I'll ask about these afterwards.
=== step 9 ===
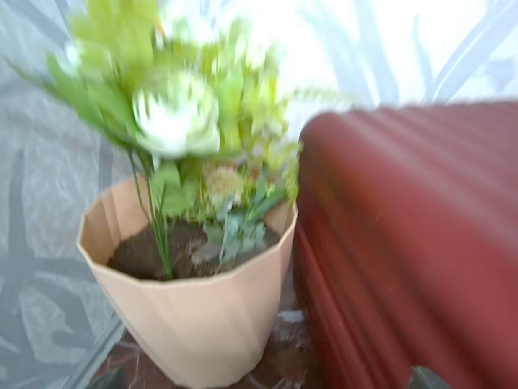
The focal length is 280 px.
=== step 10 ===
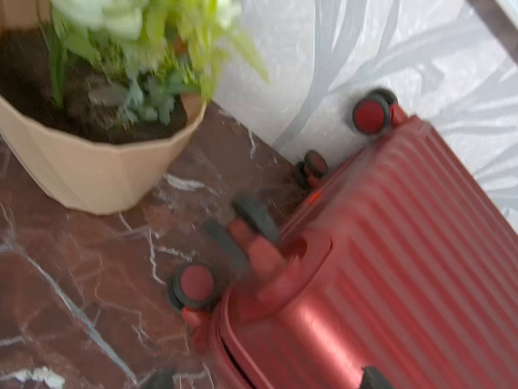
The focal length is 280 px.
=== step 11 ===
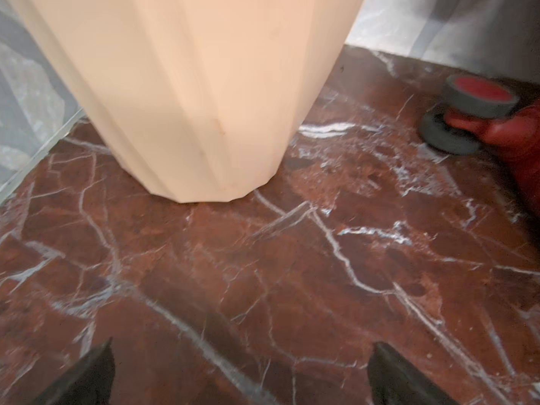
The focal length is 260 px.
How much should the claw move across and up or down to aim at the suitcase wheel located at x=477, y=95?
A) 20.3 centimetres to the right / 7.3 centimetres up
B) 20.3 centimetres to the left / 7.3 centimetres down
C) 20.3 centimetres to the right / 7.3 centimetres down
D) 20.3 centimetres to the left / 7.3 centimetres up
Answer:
A
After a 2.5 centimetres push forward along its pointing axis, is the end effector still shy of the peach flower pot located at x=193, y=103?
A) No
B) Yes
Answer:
B
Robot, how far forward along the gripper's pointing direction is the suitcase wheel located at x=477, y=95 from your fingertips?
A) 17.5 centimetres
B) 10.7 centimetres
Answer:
A
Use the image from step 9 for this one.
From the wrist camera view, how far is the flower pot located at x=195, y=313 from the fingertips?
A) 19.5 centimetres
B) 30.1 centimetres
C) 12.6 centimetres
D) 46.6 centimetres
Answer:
C
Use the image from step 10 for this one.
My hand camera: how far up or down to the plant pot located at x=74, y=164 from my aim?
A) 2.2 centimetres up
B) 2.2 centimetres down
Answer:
A
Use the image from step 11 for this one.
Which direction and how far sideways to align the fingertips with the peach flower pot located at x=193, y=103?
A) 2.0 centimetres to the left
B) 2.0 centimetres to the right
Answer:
A
